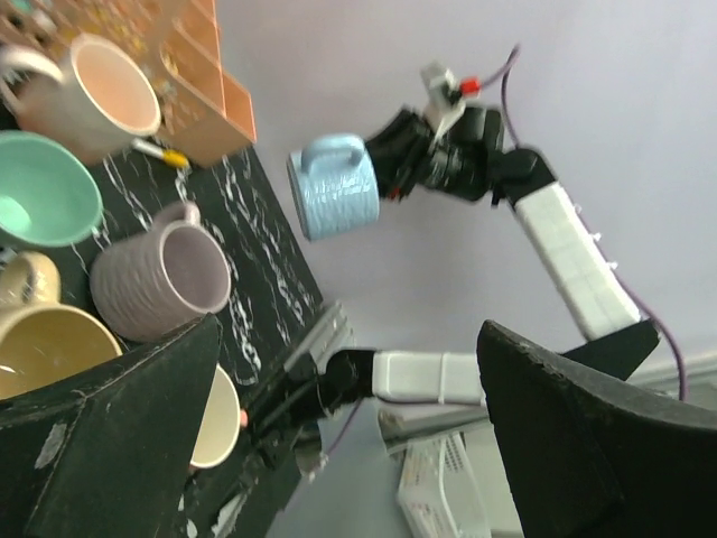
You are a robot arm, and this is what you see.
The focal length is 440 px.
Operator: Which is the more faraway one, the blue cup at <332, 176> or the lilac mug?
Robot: The blue cup
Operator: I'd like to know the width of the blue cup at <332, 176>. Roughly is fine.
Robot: 89 millimeters
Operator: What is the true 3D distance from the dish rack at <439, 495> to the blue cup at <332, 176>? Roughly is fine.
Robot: 637 millimeters
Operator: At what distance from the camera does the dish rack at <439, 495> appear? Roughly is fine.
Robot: 799 millimeters
